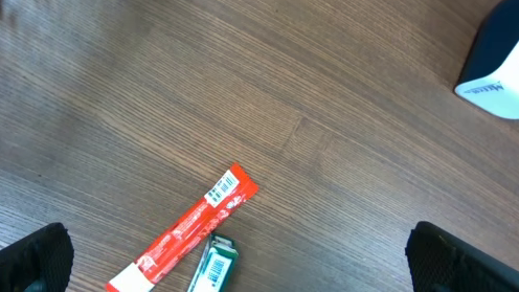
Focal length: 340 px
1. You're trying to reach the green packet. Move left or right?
Left
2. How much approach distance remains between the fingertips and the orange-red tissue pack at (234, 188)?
18.5 cm
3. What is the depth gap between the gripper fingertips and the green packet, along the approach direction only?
12.1 cm
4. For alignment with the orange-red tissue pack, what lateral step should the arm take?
Left 0.6 cm
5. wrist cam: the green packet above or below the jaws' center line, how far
Down 17.4 cm
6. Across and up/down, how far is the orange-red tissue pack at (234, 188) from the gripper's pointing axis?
Left 0.6 cm and down 12.3 cm
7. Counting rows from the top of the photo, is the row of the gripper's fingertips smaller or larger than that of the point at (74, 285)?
Smaller
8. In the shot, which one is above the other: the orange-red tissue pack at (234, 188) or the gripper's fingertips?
The orange-red tissue pack at (234, 188)
